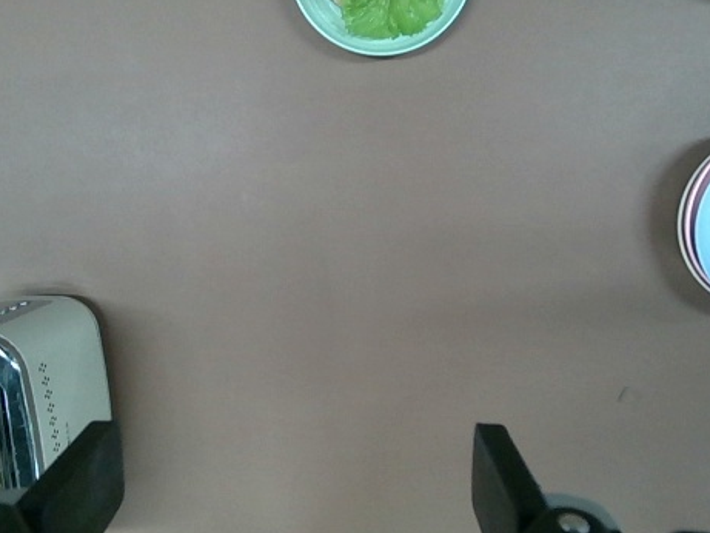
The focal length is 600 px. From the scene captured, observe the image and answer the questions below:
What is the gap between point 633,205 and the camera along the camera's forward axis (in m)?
0.685

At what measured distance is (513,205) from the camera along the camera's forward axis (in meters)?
0.682

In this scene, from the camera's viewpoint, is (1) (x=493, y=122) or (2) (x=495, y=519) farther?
(1) (x=493, y=122)

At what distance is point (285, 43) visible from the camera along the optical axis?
653mm

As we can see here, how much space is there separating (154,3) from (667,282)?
0.665m

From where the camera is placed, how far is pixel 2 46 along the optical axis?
25.53 inches

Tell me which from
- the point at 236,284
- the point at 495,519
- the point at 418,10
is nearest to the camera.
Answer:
the point at 495,519

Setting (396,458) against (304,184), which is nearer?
(304,184)

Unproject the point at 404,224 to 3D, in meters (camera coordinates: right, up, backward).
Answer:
(0.056, 0.049, -0.682)

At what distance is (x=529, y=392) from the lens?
71.3 centimetres

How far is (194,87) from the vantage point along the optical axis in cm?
65.8

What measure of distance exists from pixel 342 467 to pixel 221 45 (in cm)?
51.0

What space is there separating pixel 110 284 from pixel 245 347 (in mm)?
175

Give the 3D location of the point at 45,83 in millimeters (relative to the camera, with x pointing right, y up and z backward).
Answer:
(-353, 208, -655)

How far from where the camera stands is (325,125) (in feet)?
2.186

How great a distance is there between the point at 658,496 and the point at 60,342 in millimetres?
702

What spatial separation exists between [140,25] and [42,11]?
11.4 centimetres

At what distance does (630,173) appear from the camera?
0.680m

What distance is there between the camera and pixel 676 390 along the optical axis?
2.348 feet

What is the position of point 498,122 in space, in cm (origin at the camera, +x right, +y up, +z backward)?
(16.1, 16.2, -66.9)

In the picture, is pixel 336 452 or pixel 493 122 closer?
pixel 493 122

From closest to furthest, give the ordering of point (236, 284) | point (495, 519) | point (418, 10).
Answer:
point (495, 519)
point (418, 10)
point (236, 284)

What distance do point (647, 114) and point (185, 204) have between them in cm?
53.3
